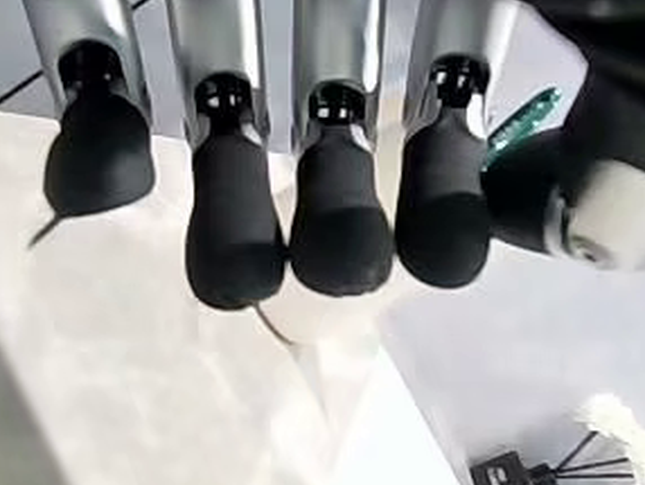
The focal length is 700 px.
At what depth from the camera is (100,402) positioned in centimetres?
22.2

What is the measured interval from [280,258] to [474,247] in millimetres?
35

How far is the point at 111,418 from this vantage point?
8.78 inches

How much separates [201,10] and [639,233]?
0.277ft

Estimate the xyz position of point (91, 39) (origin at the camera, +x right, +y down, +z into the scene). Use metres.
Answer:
(-0.042, -0.037, 0.124)

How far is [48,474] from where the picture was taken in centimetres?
21.6

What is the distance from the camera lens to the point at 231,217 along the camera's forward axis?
0.425 ft

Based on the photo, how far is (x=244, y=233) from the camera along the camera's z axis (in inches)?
5.04

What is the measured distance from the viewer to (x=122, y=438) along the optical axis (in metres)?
0.22

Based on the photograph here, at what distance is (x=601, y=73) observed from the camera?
82 mm

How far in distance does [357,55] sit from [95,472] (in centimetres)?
15.4

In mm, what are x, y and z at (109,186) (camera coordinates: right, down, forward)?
(-38, -10, 124)

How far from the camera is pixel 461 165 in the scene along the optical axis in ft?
0.41

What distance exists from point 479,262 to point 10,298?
0.15 metres

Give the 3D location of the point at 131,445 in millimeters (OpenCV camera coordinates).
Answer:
(-61, 65, 226)

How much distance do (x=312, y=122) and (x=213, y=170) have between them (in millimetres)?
24

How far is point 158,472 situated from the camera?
0.755 feet
